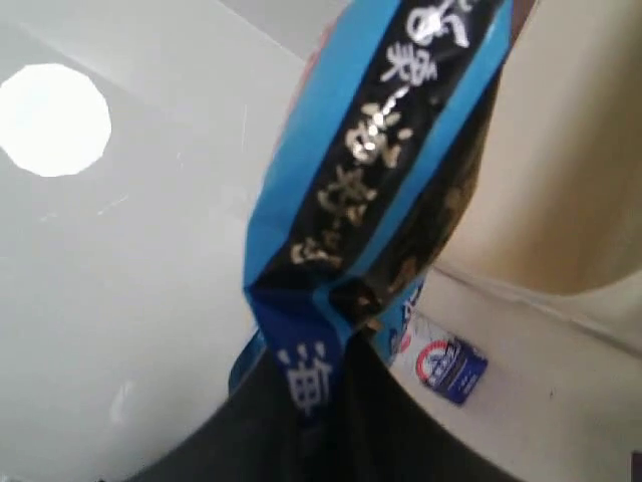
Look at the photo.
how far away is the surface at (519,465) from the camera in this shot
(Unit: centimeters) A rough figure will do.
Approx. 36 cm
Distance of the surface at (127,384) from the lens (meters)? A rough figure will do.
Approx. 0.86 m
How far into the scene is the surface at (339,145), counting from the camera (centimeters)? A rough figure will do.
Approx. 8 cm
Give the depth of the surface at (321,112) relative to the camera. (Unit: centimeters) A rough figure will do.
Approx. 8 cm
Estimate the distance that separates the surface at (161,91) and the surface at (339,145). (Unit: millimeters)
Approx. 818 mm
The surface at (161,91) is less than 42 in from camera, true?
Yes
